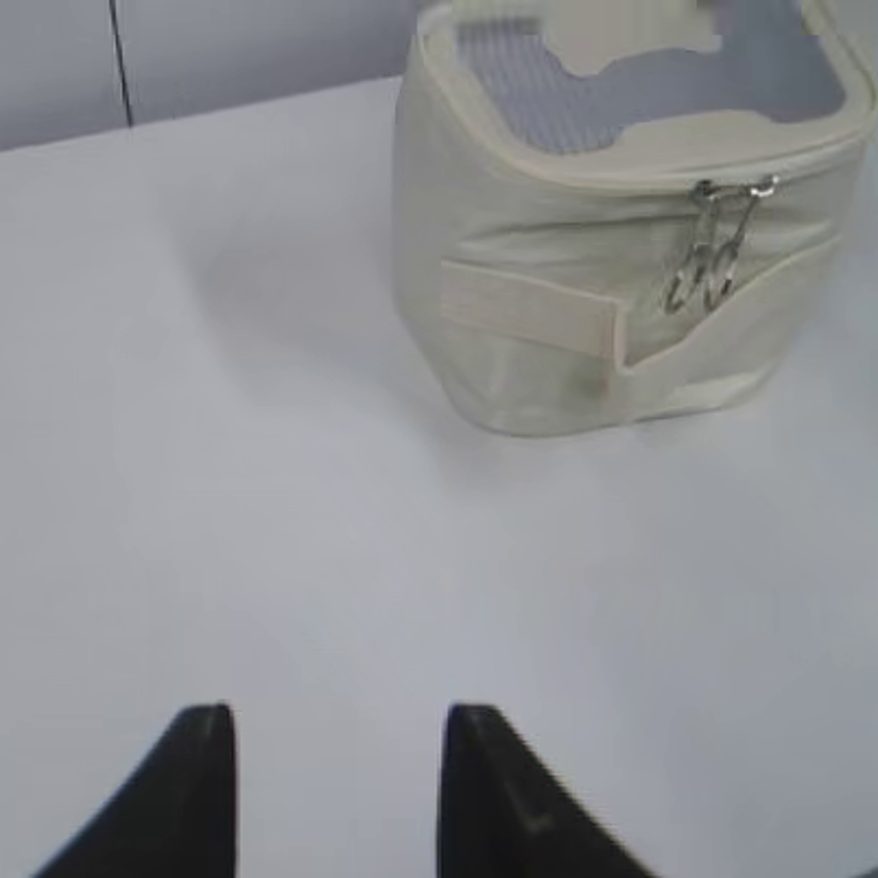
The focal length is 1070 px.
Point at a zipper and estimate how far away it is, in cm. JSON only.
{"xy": [708, 271], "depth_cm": 41.6}
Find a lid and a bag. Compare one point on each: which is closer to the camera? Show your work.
Lid: at (590, 88), depth ≈ 42.0 cm
Bag: at (625, 173), depth ≈ 37.6 cm
Compare the depths: 37.6 < 42.0
Closer to the camera: bag
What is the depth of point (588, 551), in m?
0.45
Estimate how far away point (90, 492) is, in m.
0.47
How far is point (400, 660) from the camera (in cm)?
41.2
